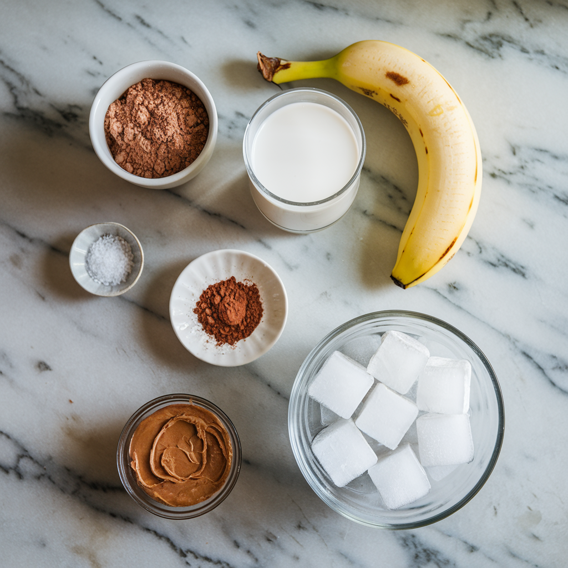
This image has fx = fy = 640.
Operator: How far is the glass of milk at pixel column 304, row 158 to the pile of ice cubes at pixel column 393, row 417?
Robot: approx 15.4 cm
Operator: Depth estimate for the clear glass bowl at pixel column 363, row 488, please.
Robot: It's roughly 37.0 cm from the lens.
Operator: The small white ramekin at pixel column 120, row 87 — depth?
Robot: About 37.5 cm.
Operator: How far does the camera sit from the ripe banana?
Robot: That's 37.2 cm.
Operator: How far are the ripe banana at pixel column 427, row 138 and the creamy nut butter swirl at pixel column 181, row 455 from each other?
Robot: It comes to 23.6 cm.
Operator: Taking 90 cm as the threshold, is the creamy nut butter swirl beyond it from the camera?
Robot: no
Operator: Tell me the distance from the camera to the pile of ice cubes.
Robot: Roughly 35.7 cm from the viewpoint.
